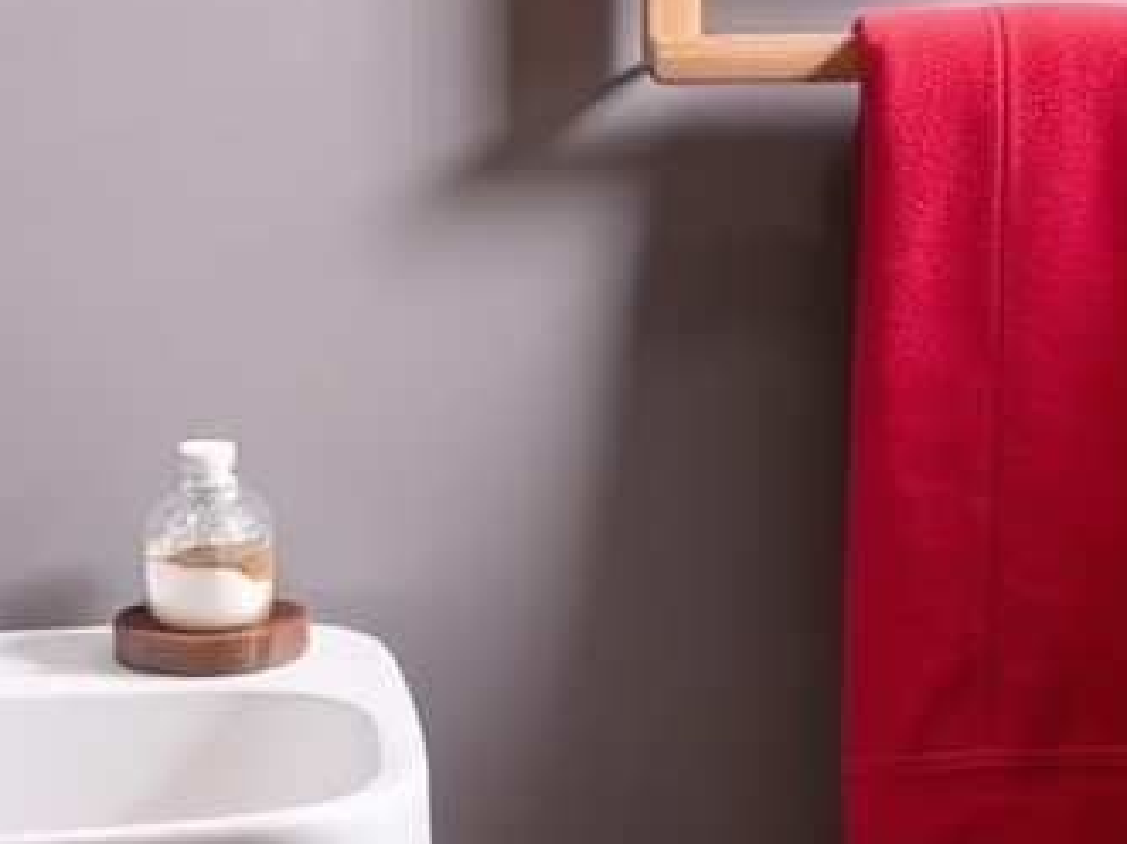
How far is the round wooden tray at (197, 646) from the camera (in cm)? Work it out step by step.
Endpoints: (112, 641), (308, 637)
Actual size ~ 10.9 cm
Apparent size = sqrt((308 - 112)**2 + (641 - 637)**2) = 196 px
Focal length ~ 4020 px
Depth = focal length * actual size / apparent size = 4020 * 10.9 / 196 = 223.6 cm
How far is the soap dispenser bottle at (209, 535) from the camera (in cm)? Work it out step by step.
Endpoints: (209, 439), (209, 633)
Actual size ~ 10.9 cm
Apparent size = 633 - 439 = 194 px
Depth = focal length * actual size / apparent size = 4020 * 10.9 / 194 = 225.9 cm
